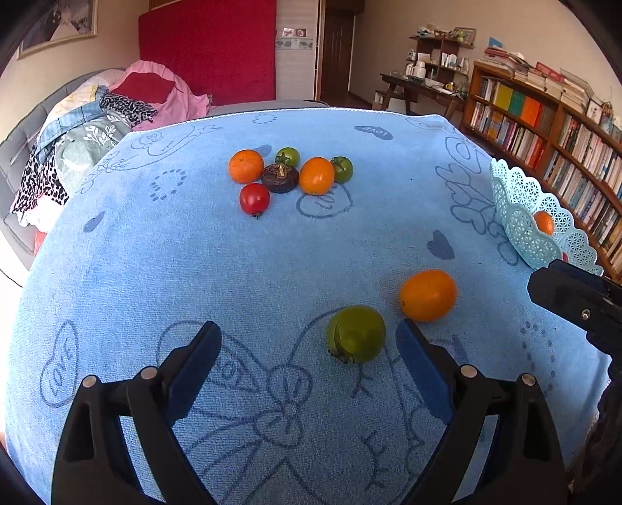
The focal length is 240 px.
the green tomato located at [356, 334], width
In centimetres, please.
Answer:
About 3.5 centimetres.
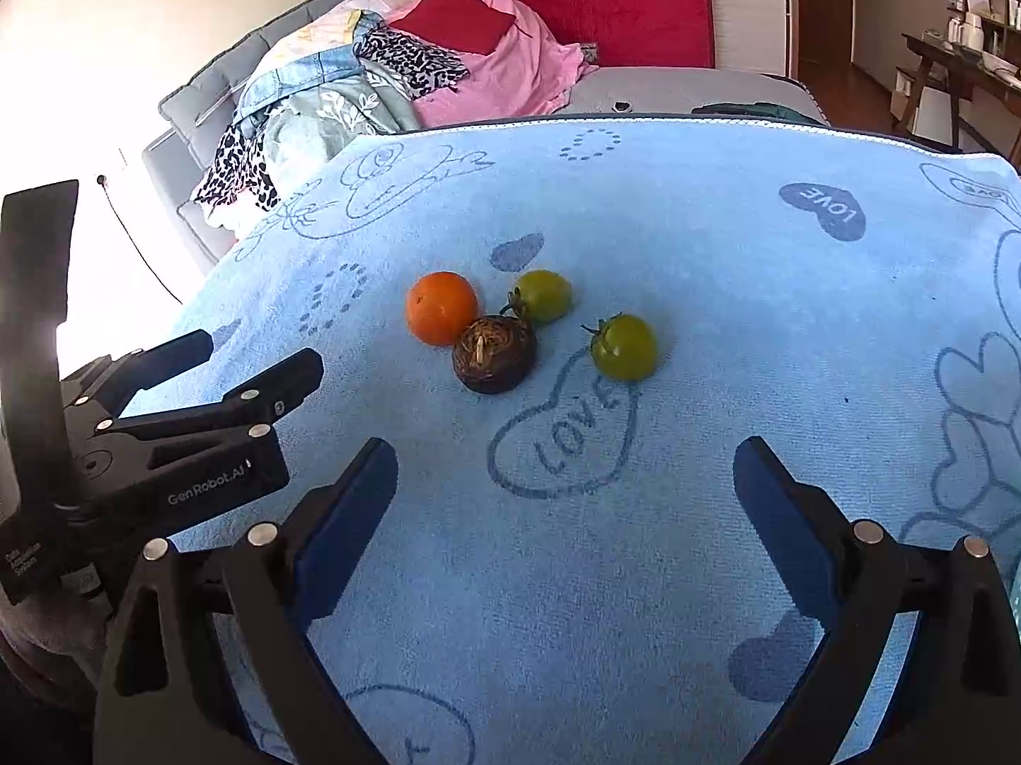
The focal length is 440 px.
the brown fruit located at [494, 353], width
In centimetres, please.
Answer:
About 3.9 centimetres.
